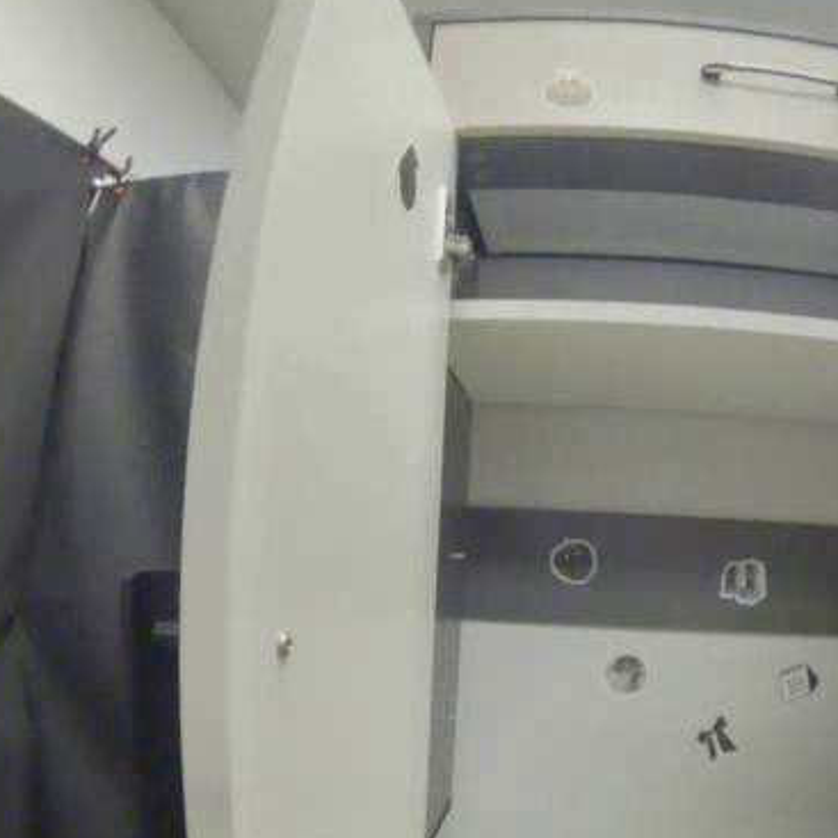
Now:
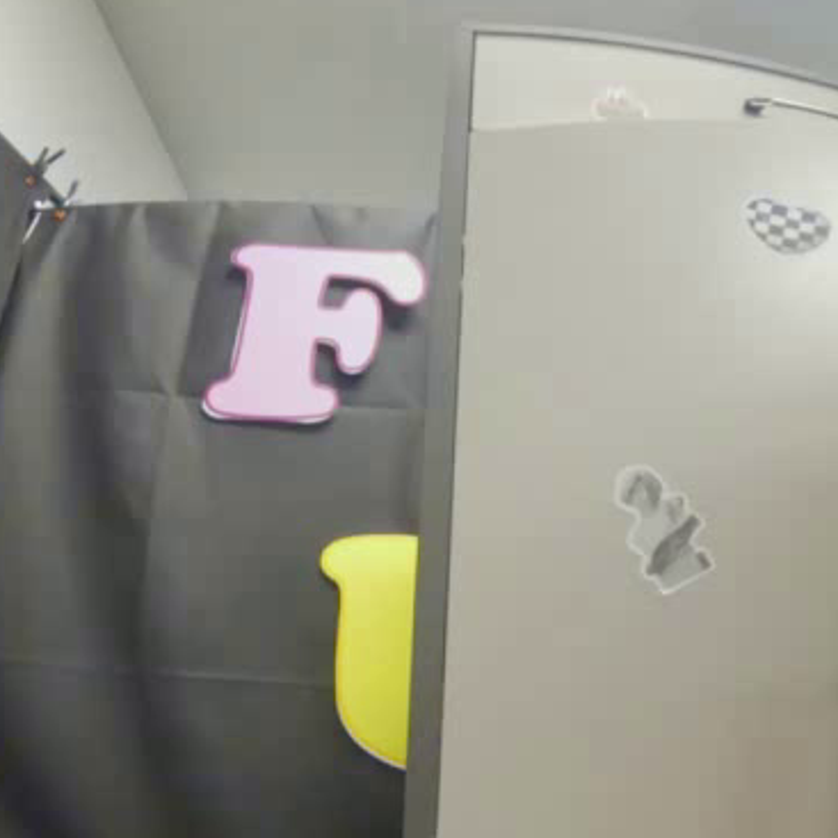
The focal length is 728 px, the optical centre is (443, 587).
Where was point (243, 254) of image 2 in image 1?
hidden
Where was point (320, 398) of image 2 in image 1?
hidden
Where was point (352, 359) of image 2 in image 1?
hidden
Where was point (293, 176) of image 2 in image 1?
hidden
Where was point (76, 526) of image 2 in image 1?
[153, 479]
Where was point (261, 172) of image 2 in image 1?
hidden
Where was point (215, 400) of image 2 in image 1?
hidden
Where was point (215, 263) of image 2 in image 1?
hidden
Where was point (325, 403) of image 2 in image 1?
hidden
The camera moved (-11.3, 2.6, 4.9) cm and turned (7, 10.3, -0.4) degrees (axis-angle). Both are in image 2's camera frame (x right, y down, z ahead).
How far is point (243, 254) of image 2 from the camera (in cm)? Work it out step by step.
Same point in image 1: hidden, so can't triangulate
Estimated depth ≈ 100.7 cm
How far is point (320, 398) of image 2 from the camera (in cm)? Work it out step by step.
Same point in image 1: hidden, so can't triangulate
Estimated depth ≈ 97.4 cm
